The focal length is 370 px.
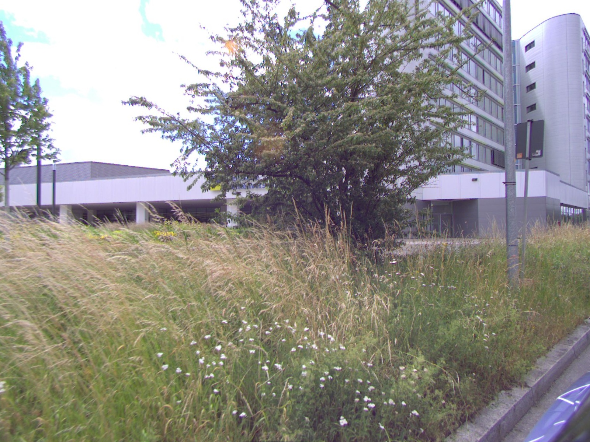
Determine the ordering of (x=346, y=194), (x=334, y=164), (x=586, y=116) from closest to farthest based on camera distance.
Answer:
1. (x=334, y=164)
2. (x=346, y=194)
3. (x=586, y=116)

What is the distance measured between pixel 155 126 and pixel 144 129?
24 centimetres

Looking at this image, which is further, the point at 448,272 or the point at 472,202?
the point at 472,202

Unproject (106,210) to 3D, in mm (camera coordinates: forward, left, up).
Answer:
(49981, 26537, 1372)

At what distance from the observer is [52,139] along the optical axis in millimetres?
11199

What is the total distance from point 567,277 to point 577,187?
49.3m

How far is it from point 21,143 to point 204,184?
633cm

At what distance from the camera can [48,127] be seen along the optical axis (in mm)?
11522

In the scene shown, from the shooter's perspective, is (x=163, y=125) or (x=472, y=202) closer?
(x=163, y=125)

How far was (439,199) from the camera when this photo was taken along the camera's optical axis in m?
37.0

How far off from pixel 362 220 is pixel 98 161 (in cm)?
4844

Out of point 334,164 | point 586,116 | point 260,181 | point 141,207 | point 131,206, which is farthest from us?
point 586,116

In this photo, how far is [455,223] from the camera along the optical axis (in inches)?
1468

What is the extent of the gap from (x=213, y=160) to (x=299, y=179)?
193cm

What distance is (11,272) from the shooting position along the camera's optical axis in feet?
9.99

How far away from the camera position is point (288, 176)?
712 centimetres

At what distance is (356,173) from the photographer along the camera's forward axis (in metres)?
8.14

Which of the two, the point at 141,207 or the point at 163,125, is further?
the point at 141,207

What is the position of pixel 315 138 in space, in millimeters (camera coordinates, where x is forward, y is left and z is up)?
(6090, -330, 1320)

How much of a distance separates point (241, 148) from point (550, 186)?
1373 inches

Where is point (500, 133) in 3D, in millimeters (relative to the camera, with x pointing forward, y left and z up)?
(51244, -27808, 11541)

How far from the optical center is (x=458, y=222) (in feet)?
121

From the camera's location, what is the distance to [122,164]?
49432 millimetres
